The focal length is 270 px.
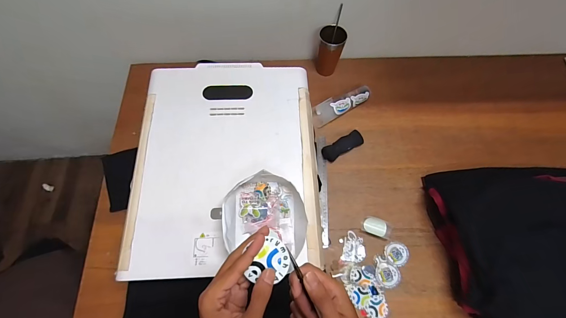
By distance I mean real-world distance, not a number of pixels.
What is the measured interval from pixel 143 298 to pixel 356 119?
735 millimetres

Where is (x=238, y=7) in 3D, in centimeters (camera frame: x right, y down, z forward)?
(-16.6, -56.6, 102.2)

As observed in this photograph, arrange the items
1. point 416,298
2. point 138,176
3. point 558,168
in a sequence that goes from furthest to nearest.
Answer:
point 558,168 > point 416,298 > point 138,176

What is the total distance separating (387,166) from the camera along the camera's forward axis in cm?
80.0

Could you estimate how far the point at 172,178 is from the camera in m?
0.59

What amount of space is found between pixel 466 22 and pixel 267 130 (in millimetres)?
1281

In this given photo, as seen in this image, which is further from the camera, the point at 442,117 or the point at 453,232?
the point at 442,117

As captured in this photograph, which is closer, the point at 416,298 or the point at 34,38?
the point at 416,298

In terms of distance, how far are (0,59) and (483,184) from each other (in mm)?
2133

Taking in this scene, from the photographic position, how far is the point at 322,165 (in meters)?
0.80

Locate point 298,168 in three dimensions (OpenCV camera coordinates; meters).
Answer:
(0.034, 0.021, 0.610)

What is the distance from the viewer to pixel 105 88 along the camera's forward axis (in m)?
1.63

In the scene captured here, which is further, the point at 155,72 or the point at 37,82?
the point at 37,82

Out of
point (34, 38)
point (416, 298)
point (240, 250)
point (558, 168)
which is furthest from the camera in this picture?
point (34, 38)

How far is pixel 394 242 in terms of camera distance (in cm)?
71.3

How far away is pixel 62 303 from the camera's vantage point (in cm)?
85.3

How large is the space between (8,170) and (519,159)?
8.034ft

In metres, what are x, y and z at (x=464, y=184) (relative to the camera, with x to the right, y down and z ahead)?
(0.446, 0.062, 0.669)

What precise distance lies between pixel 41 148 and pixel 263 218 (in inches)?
69.07

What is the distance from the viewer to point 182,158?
610mm

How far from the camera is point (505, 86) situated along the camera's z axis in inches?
42.59

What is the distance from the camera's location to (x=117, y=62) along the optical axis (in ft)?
5.33
